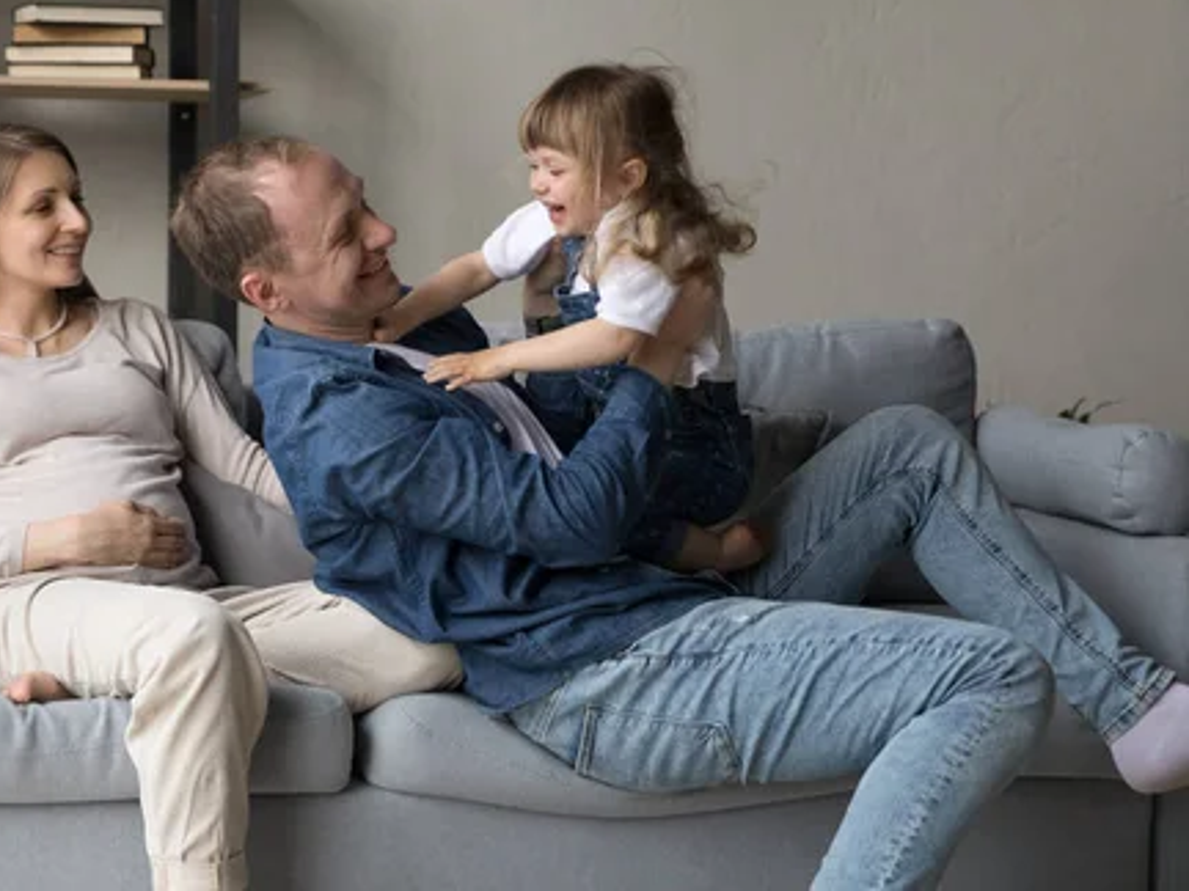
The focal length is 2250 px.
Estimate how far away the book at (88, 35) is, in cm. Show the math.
Opposite edges: (11, 34), (150, 36)
Actual size ≈ 25.6 cm
Apparent size = √((150 − 11)² + (36 − 34)²) = 139 px
Distance = focal length × actual size / apparent size = 2250 × 25.6 / 139 = 414.4 cm
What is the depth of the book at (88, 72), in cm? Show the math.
Opposite edges: (6, 72), (151, 72)
Actual size ≈ 26.7 cm
Apparent size = 151 − 6 = 145 px
Distance = focal length × actual size / apparent size = 2250 × 26.7 / 145 = 414.3 cm
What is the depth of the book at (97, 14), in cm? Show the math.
Opposite edges: (13, 13), (164, 17)
Actual size ≈ 27.7 cm
Apparent size = √((164 − 13)² + (17 − 13)²) = 151 px
Distance = focal length × actual size / apparent size = 2250 × 27.7 / 151 = 412.7 cm
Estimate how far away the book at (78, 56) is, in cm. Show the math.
Opposite edges: (4, 55), (153, 55)
Actual size ≈ 27.5 cm
Apparent size = 153 − 4 = 149 px
Distance = focal length × actual size / apparent size = 2250 × 27.5 / 149 = 415.3 cm
